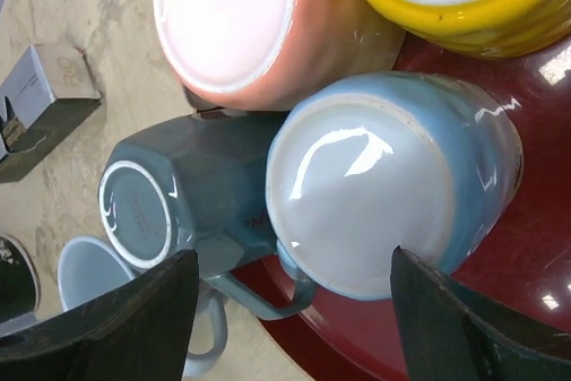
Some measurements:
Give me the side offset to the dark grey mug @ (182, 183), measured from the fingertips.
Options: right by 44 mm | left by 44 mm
left by 44 mm
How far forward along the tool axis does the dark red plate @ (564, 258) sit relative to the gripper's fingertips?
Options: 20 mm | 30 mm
30 mm
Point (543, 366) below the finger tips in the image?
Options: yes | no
yes
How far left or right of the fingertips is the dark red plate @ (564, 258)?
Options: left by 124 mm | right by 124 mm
right by 124 mm
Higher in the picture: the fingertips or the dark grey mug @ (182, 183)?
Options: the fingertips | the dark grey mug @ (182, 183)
the dark grey mug @ (182, 183)
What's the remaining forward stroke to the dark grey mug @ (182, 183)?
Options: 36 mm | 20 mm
36 mm
